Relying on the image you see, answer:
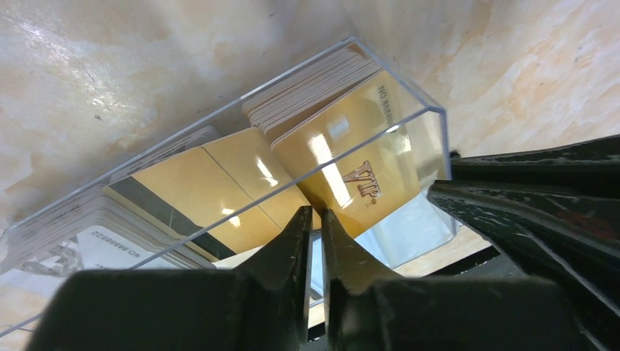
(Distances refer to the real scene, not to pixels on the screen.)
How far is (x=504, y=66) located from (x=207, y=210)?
18.1cm

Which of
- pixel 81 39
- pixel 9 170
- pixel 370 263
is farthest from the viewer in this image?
pixel 9 170

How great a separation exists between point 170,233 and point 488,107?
20.2 centimetres

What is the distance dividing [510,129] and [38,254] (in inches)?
10.77

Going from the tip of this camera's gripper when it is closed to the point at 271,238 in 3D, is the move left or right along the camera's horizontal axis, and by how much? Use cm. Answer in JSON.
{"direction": "left", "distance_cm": 2.7}

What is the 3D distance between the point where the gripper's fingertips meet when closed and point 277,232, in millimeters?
51

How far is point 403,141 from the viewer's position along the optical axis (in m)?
0.14

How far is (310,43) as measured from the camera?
0.14 meters

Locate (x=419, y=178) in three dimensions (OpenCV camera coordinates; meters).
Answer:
(0.054, 0.001, 0.163)

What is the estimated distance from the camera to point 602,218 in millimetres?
75

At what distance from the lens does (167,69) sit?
0.409 feet

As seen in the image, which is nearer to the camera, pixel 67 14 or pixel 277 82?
pixel 67 14

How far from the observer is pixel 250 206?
0.17 metres

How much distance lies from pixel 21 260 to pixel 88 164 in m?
0.05

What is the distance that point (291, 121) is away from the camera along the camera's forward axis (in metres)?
0.12

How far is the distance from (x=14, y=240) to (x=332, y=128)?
0.15m

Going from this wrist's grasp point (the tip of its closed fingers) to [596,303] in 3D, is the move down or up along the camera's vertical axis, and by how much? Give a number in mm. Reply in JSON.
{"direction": "down", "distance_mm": 21}

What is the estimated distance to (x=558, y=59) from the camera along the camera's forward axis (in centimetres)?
18.4

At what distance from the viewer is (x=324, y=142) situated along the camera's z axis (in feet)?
0.42

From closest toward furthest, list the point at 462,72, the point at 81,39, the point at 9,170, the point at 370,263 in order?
the point at 370,263
the point at 81,39
the point at 9,170
the point at 462,72

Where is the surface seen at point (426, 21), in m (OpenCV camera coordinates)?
(0.051, -0.070, 0.143)

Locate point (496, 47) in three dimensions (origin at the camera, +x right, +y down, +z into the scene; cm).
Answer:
(9.6, -6.8, 16.5)

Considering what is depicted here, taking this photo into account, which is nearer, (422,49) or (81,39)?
(81,39)

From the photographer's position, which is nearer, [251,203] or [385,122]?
[385,122]

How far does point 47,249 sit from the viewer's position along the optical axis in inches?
5.15

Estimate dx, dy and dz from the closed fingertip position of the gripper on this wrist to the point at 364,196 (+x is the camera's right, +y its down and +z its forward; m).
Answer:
(0.025, -0.009, 0.009)

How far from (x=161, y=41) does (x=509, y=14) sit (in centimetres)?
16.0
